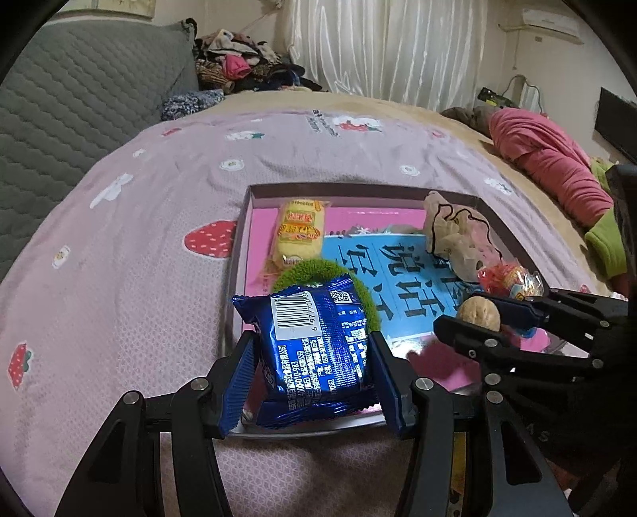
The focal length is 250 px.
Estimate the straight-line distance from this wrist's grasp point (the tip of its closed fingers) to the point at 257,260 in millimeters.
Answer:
101

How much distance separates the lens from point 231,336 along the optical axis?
0.142 meters

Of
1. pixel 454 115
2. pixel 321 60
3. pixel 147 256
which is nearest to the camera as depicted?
pixel 147 256

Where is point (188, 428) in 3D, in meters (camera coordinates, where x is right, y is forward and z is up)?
(-0.036, 0.054, -0.045)

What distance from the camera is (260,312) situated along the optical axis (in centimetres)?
10.9

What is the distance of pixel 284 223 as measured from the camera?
8.09 inches

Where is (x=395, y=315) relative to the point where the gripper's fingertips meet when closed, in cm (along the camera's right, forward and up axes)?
(6.3, 5.0, 0.2)

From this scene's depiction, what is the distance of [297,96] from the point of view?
3.043 ft

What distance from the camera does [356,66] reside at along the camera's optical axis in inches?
64.46

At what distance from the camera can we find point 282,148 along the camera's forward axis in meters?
0.369

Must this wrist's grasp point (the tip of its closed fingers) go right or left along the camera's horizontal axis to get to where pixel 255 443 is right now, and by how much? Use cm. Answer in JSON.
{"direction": "left", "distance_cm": 3.5}

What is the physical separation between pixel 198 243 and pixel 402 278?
0.193 metres

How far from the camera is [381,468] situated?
109 mm

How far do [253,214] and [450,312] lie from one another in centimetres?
20.9

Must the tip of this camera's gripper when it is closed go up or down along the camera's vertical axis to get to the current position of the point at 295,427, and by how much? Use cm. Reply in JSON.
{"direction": "down", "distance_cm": 4.5}

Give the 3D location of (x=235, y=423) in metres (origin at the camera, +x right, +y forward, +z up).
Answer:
(-0.028, 0.073, -0.054)

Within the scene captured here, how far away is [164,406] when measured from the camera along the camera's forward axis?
0.210ft

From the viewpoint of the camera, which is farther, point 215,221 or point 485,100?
point 485,100

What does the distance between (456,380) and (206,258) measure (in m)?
0.230

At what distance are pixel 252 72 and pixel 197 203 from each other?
148.9cm

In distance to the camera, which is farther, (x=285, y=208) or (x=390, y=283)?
(x=285, y=208)

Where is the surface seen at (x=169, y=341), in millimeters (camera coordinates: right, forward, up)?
(-106, 152, -50)

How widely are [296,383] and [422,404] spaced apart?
0.050 meters

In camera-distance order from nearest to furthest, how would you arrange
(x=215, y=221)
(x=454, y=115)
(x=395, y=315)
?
(x=395, y=315) → (x=215, y=221) → (x=454, y=115)

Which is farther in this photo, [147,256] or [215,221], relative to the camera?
[215,221]

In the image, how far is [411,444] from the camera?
11.9cm

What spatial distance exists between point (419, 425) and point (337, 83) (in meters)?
2.419
